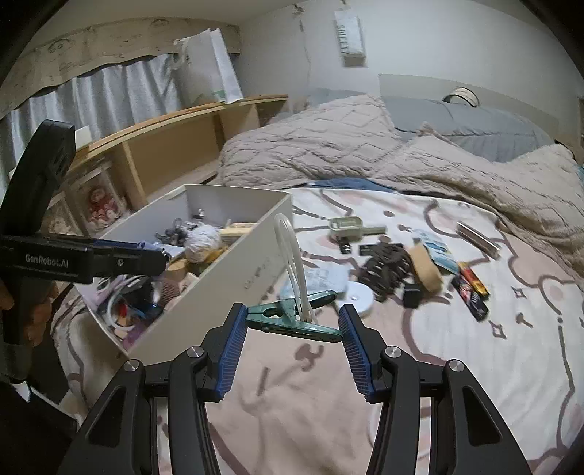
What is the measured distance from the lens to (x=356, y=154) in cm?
64.3

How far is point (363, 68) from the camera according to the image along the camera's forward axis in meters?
0.86

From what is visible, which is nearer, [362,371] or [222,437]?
[362,371]

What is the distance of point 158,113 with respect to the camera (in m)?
0.76

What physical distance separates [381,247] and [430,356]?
16.2 centimetres

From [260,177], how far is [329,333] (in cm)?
55.6

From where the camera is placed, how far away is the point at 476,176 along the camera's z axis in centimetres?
38.9

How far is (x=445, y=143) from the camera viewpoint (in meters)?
0.58

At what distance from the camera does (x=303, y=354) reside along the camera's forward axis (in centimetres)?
23.3

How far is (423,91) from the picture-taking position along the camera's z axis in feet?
2.57

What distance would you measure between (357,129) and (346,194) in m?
0.33

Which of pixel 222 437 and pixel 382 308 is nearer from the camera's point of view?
pixel 222 437

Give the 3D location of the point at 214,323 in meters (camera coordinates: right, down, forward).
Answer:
(-0.085, 0.076, 0.222)

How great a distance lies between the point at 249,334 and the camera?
26.7cm

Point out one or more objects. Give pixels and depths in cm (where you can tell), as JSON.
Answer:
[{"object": "green clothespin", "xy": [292, 322], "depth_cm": 11.7}, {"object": "rumpled blanket", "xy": [438, 172], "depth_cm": 45.2}, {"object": "patterned sheet", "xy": [475, 365]}, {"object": "wooden shelf", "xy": [175, 146], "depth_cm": 86.0}, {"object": "paper packet", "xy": [325, 278], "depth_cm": 31.0}, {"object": "tape roll", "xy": [425, 269], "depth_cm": 26.4}]

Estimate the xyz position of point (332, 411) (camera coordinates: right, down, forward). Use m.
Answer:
(0.036, 0.151, 0.172)

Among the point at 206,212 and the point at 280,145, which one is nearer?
the point at 206,212

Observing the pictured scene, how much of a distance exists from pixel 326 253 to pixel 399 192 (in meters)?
0.29
